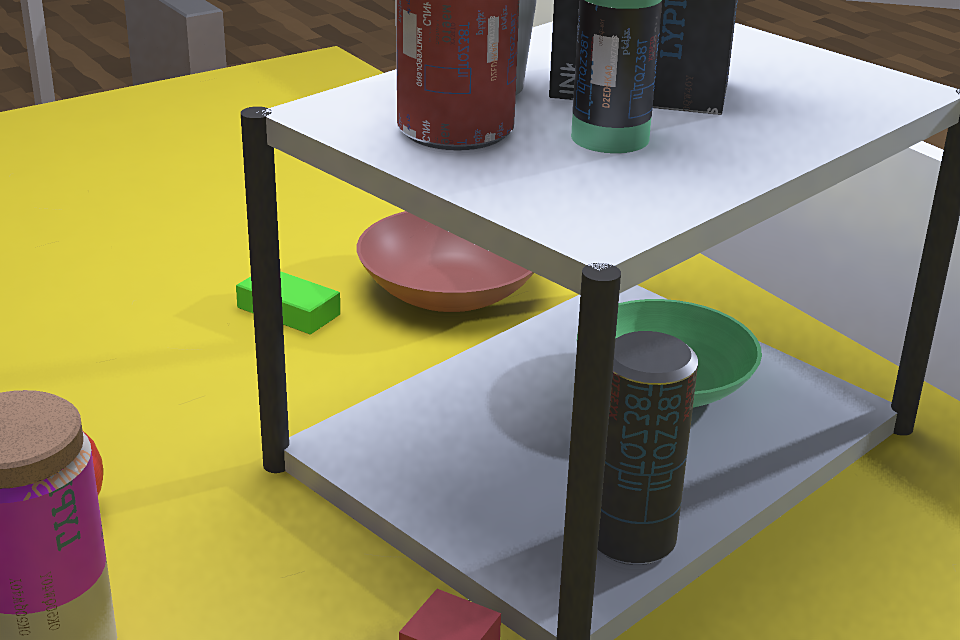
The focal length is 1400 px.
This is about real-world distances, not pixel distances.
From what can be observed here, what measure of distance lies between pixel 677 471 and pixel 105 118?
868mm

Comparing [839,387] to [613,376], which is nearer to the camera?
[613,376]

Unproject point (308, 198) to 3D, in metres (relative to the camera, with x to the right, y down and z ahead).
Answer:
(-0.158, -0.112, 1.292)

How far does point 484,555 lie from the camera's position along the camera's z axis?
83.3cm

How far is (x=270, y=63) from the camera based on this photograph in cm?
159.9

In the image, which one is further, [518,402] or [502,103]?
[518,402]

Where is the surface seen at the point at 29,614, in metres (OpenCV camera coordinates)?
(-0.229, 0.150, 0.714)

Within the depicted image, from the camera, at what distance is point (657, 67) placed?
816mm

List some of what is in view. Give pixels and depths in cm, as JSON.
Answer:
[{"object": "bowl", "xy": [435, 266], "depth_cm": 117.4}, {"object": "can", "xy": [646, 446], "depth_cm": 78.0}]

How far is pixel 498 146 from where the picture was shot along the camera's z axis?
0.774 m

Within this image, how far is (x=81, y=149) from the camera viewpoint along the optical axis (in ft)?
4.515

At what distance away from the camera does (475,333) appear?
108.9 centimetres

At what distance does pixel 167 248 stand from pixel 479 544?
0.487 metres

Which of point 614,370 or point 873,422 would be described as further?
point 873,422

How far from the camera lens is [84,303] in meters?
1.114

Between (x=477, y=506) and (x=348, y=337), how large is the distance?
251 millimetres

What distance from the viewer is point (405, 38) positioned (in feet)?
2.452

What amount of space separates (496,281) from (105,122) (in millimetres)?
516
